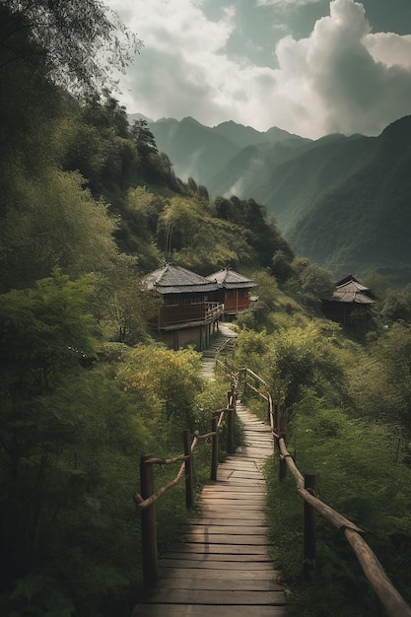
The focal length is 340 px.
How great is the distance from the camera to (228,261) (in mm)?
42500

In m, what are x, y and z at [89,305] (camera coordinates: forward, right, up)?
(13.47, -4.56, 0.14)

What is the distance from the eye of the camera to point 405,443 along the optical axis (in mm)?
11086

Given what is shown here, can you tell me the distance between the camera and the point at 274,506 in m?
5.17

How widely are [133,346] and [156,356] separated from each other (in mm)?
6886

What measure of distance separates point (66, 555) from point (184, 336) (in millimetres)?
20748

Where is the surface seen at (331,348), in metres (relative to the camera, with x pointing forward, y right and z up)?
(14.86, 5.46, -1.73)

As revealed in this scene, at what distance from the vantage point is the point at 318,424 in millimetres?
8656

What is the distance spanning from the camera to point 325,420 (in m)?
8.84

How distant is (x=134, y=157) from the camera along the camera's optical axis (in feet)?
148

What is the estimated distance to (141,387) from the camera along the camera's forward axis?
29.4ft

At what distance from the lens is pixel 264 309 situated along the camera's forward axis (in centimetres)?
3488

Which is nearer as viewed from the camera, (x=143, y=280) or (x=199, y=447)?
(x=199, y=447)

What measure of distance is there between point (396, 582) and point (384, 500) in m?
1.03

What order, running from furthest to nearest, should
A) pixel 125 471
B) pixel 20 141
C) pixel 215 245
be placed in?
pixel 215 245, pixel 20 141, pixel 125 471

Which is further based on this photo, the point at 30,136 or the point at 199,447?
the point at 30,136

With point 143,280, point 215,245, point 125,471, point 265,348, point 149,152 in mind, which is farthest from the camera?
point 149,152

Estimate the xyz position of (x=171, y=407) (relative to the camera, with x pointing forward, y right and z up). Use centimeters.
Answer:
(938, -91, -270)

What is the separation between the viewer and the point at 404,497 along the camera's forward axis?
4402 millimetres

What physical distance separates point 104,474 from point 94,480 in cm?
161

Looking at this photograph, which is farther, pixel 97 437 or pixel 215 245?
pixel 215 245

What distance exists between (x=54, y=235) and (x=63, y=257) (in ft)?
2.94

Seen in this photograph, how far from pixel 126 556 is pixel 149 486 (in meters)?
0.81
